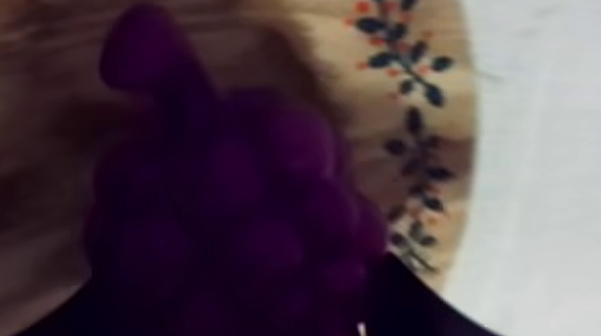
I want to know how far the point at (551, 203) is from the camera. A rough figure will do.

19 centimeters

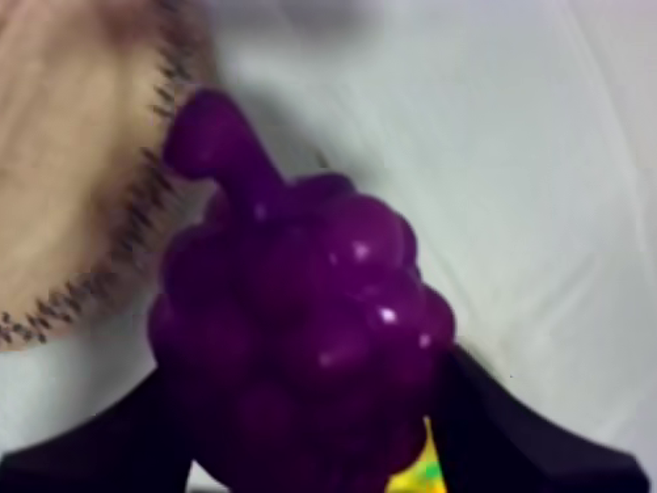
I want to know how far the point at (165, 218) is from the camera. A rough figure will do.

28 centimeters

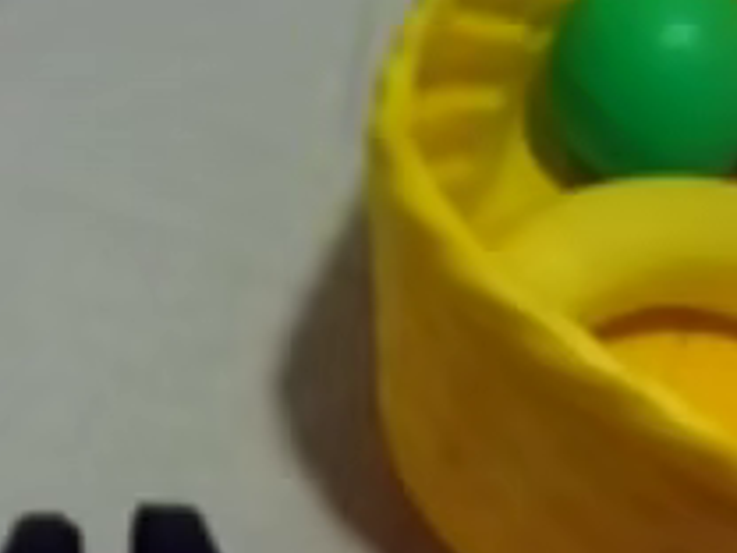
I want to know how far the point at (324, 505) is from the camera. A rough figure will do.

30 centimeters

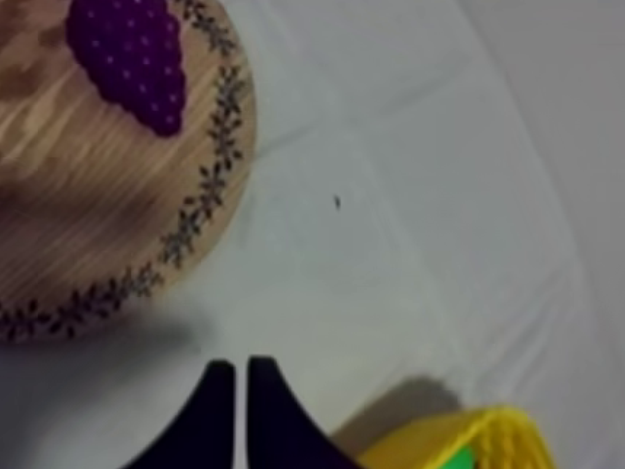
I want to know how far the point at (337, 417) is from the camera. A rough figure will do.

39 centimeters

